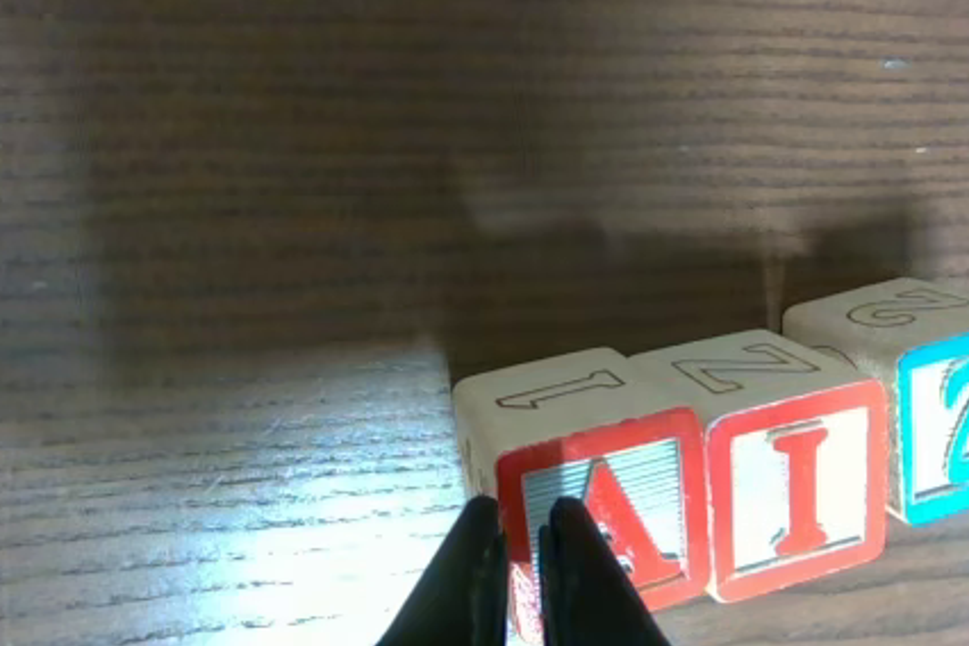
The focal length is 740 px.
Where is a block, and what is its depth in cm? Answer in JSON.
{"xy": [954, 346], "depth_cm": 11.1}
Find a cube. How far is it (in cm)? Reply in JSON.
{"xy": [574, 428], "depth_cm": 9.7}
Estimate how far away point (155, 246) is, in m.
0.106
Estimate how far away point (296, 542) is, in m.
0.120
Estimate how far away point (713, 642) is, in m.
0.147
